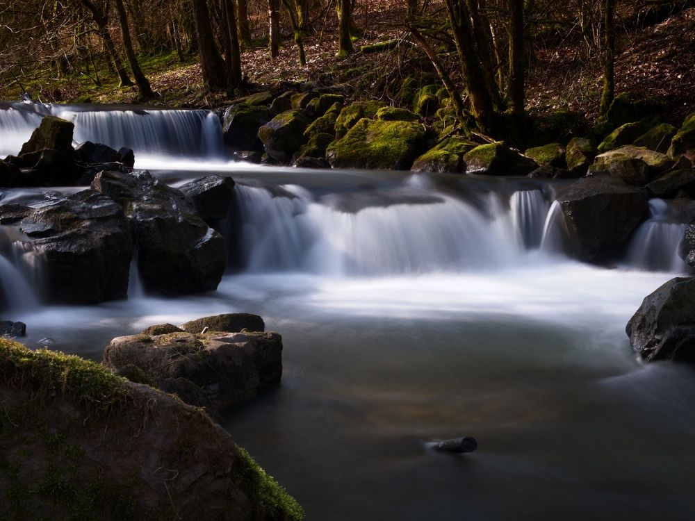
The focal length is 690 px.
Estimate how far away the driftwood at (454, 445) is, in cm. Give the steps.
Edges: (431, 448), (477, 443)
Real span ≈ 28.4 cm
Span in pixels = √((477 - 431)² + (448 - 443)²) = 46 px
Distance = focal length × real span / span in pixels = 690 × 28.4 / 46 = 426.0 cm
